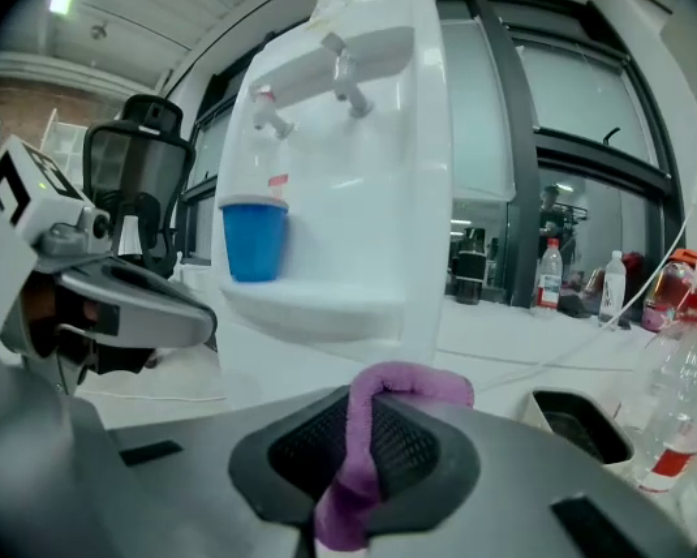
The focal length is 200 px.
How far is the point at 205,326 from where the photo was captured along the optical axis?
0.119 metres

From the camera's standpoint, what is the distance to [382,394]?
0.088 metres

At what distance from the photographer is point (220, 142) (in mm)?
1343

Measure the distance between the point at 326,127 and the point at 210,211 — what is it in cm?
187.0

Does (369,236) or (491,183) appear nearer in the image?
(369,236)

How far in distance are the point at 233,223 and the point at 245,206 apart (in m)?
0.020

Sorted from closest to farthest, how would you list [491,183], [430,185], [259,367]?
1. [430,185]
2. [259,367]
3. [491,183]

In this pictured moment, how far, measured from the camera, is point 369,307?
138mm

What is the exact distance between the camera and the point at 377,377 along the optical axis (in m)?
0.092

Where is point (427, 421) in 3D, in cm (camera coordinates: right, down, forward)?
(3.0, 5.5, 6.1)

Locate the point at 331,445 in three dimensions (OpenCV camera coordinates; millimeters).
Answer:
(-10, 81, 79)

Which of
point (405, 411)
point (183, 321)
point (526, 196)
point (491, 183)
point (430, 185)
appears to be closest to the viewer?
point (405, 411)

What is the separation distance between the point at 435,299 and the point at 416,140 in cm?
12.6

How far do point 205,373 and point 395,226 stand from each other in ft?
3.041

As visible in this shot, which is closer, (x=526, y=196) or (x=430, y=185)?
(x=430, y=185)

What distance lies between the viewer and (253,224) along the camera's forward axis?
0.568ft

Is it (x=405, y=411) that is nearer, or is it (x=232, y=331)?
(x=405, y=411)

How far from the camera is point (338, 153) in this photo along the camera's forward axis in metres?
0.189

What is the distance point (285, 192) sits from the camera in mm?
219

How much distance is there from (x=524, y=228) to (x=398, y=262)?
0.670 meters

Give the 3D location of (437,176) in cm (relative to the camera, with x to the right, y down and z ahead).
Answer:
(6.3, -7.5, 12.6)

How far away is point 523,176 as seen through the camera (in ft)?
1.644

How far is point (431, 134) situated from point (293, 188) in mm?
154
